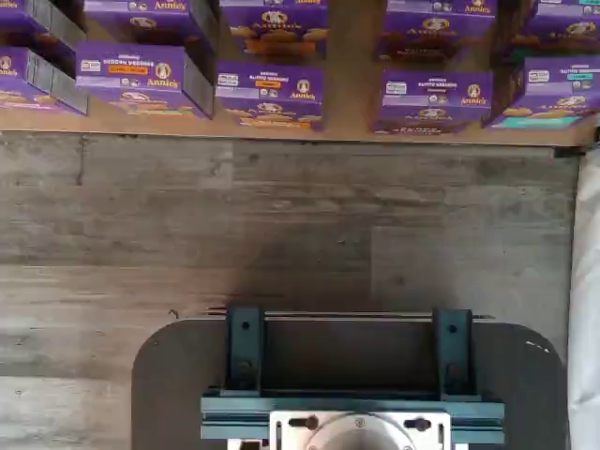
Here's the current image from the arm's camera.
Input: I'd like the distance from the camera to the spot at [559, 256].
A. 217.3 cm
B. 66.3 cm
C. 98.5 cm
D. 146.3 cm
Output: C. 98.5 cm
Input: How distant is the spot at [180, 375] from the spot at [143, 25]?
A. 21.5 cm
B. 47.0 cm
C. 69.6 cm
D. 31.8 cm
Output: B. 47.0 cm
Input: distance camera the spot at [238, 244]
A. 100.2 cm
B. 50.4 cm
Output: A. 100.2 cm
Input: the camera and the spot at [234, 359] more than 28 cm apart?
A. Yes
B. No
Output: A. Yes
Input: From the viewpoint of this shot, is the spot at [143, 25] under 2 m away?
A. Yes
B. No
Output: A. Yes
